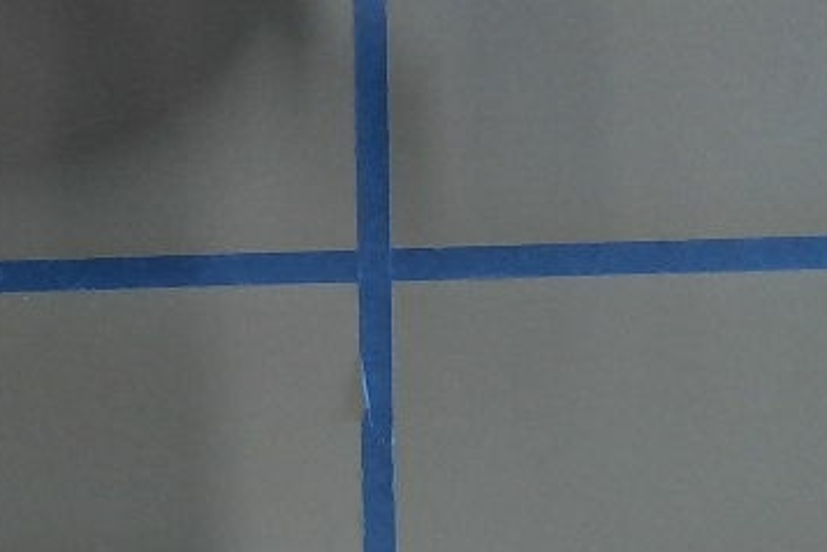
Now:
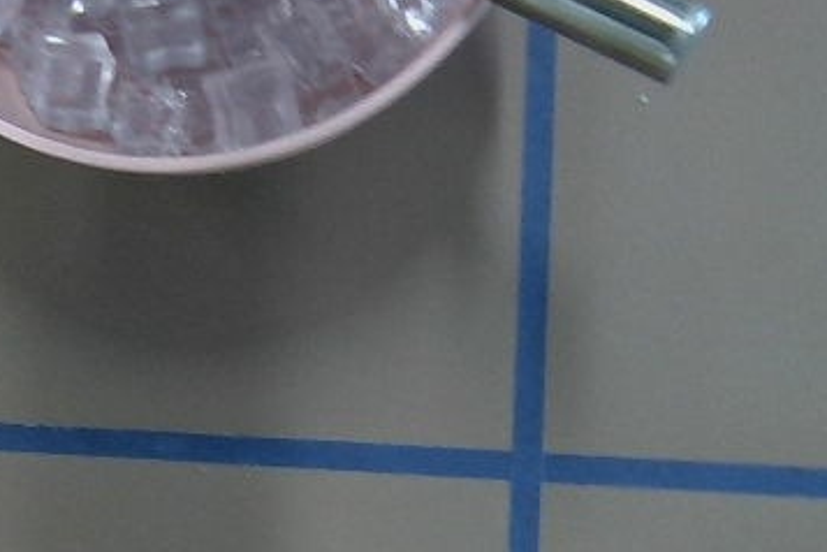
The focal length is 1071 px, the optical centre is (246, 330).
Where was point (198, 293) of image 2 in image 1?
[6, 106]
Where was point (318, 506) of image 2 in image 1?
[155, 328]
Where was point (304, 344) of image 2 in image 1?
[127, 153]
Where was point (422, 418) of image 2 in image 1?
[260, 223]
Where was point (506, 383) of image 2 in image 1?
[347, 177]
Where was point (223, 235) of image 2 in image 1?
[29, 39]
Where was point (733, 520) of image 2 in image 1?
[599, 305]
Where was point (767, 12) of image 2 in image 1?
out of view
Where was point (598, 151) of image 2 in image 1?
out of view
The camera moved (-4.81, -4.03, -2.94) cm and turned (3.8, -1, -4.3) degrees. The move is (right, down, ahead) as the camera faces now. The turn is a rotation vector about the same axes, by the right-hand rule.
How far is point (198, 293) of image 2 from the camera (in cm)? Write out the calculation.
Same point in image 1: (6, 106)
Lens distortion: small
With the camera's turn undone = (6, 106) rotated by (-3.8, 1, 4.3) degrees = (43, 164)
Parallax in x = 43 - 198 = -155 px
Pixels from centre = 43 - 246 = -203 px
Depth = (focal length · move right - pixels from centre · move ahead) / parallax = (1071 · (-4.81) - (-203) · (-2.94)) / (-155) = (-5151.51 - 596.82) / (-155) = -5748.33 / (-155) = 37.1 cm
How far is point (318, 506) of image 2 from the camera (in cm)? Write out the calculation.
Same point in image 1: (155, 328)
Lens distortion: small
With the camera's turn undone = (155, 328) rotated by (-3.8, 1, 4.3) degrees = (171, 393)
Parallax in x = 171 - 318 = -147 px
Pixels from centre = 171 - 246 = -75 px
Depth = (focal length · move right - pixels from centre · move ahead) / parallax = (1071 · (-4.81) - (-75) · (-2.94)) / (-147) = (-5151.51 - 220.5) / (-147) = -5372.01 / (-147) = 36.5 cm
